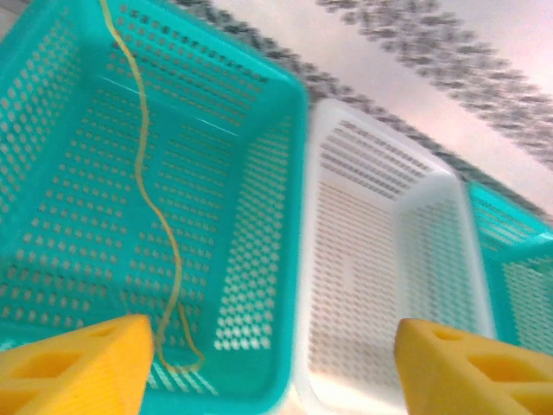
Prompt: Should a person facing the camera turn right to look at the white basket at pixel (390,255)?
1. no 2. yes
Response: 1.

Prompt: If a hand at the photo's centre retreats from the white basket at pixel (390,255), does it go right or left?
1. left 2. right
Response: 1.

